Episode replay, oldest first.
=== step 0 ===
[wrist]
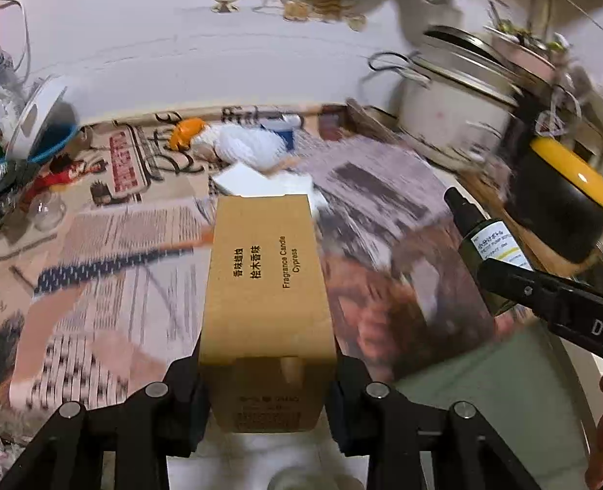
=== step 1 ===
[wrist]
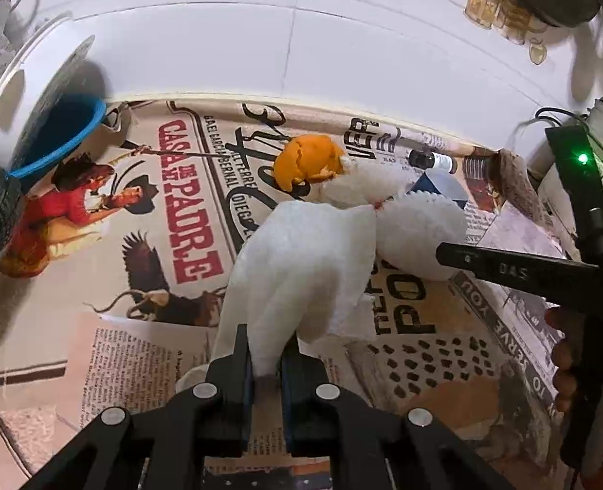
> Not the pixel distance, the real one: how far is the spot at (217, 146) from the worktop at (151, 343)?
236mm
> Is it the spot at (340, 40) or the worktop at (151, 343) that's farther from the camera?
the spot at (340, 40)
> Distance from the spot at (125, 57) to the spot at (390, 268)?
381mm
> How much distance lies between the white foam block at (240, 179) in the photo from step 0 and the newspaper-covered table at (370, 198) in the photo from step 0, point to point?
188mm
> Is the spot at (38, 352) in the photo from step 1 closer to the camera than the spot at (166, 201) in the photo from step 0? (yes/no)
yes
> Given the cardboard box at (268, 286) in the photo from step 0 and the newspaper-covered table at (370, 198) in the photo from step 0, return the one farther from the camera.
the newspaper-covered table
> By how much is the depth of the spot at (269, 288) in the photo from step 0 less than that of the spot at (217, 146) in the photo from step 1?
231mm
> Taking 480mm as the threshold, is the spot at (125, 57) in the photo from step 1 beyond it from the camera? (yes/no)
no
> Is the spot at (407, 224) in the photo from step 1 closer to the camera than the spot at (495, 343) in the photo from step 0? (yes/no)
yes
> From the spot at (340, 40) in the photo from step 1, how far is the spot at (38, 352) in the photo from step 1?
425mm
